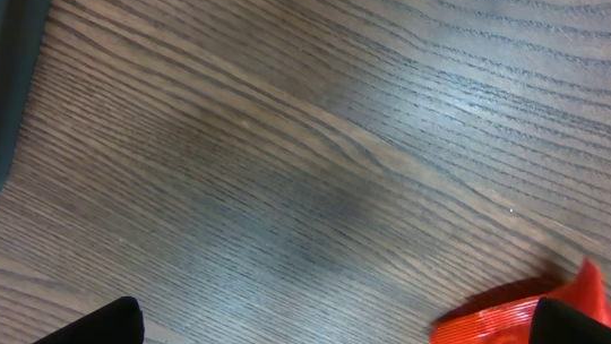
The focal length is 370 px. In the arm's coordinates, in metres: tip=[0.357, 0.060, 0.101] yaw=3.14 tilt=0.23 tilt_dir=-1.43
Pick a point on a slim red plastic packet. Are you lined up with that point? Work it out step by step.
Slim red plastic packet: at (481, 340)
Spot straight below the gripper: (336, 204)
Gap right in the image: about 0.087 m
Gap up in the image: about -0.082 m
Image right, in the arm's axes = (cos(yaw), sin(yaw)) = (cos(3.14), sin(3.14)) = (-1.000, 0.002)
Image up, in the arm's axes = (-sin(yaw), cos(yaw)) = (-0.002, -1.000)
Move = gap right * image right + gap up * image up = 0.087 * (-1.000, 0.002) + (-0.082) * (-0.002, -1.000) = (-0.087, 0.082) m
New position = tip + move = (0.357, 0.060) + (-0.087, 0.082) = (0.270, 0.142) m
Length of the move = sqrt((-0.087)^2 + 0.082^2) = 0.120 m
Lined up (within 0.02 m)? 0.120 >= 0.02, so no
